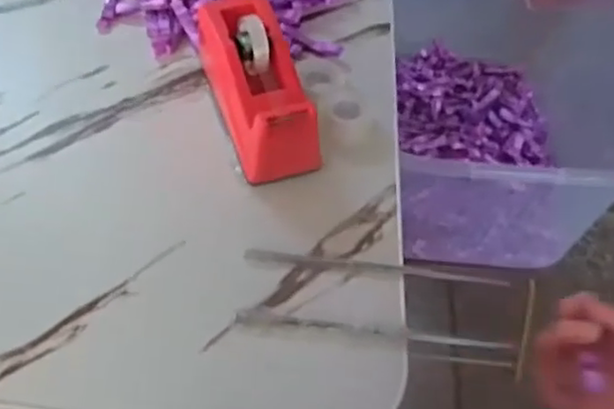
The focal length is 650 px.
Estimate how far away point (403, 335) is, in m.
0.450
